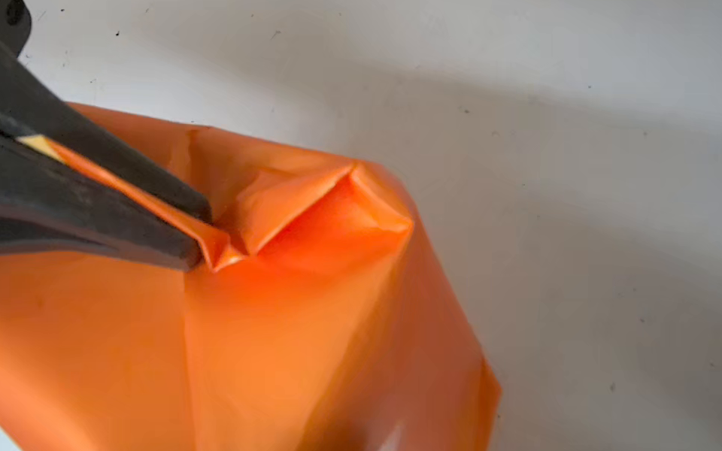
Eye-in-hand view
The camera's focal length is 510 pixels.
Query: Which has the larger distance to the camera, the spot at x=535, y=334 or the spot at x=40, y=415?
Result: the spot at x=535, y=334
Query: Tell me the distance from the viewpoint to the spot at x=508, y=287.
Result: 8.3 in
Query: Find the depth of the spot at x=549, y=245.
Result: 8.4 in
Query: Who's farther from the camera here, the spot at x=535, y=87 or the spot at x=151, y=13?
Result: the spot at x=151, y=13
